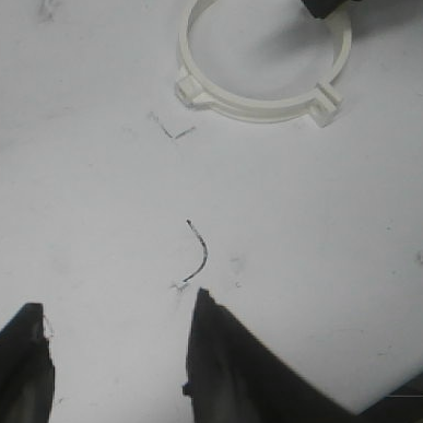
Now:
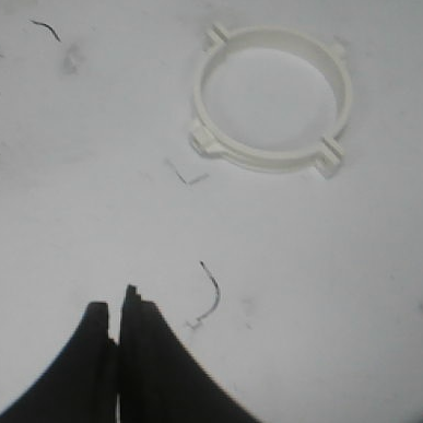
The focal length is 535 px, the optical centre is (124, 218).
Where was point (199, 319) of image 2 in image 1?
[186, 280]
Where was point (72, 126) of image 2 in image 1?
[48, 79]
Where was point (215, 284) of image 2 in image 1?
[203, 243]
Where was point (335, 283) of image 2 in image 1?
[331, 240]
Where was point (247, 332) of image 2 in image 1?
[238, 295]
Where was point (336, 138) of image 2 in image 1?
[332, 83]
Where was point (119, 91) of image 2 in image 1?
[98, 39]
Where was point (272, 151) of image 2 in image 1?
[264, 100]
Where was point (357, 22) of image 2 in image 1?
out of view
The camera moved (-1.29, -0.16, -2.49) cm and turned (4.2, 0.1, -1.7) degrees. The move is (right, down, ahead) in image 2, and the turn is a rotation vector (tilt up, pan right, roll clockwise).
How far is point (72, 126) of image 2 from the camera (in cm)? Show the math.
In image 1: (48, 79)
Lens distortion: small
Without the rotation = (48, 79) rotated by (-4.2, -0.1, 1.7) degrees = (52, 118)
Shift in x = 52 - 72 = -20 px
Pixels from centre = 52 - 124 = -72 px
Depth = (focal length × move right - pixels from centre × move ahead) / shift = (535 × (-1.29) - (-72) × (-2.49)) / (-20) = (-690.15 - 179.28) / (-20) = -869.43 / (-20) = 43.5 cm
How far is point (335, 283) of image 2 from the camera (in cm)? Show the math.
In image 1: (331, 240)
Lens distortion: small
Without the rotation = (331, 240) rotated by (-4.2, -0.1, 1.7) degrees = (330, 286)
Shift in x = 330 - 335 = -5 px, too small to triangulate
Estimated depth ≈ 36.7 cm
